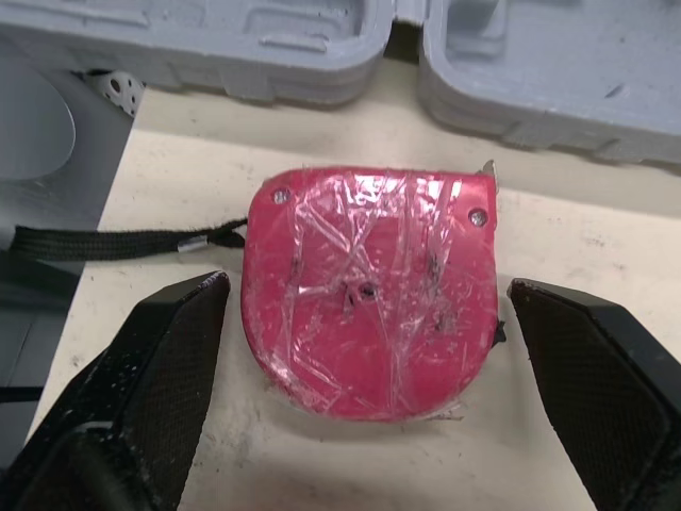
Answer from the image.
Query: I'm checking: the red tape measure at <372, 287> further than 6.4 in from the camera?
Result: No
